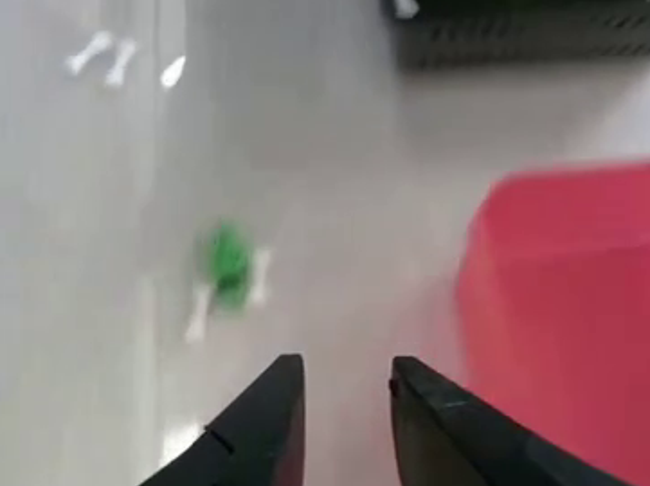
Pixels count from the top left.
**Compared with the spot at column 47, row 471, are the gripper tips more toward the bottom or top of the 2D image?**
Top.

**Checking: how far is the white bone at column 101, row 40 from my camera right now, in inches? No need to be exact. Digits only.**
11

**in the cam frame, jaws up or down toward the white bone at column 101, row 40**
up

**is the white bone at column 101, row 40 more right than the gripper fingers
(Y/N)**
N.

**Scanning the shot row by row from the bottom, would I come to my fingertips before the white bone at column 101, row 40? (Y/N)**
Y.

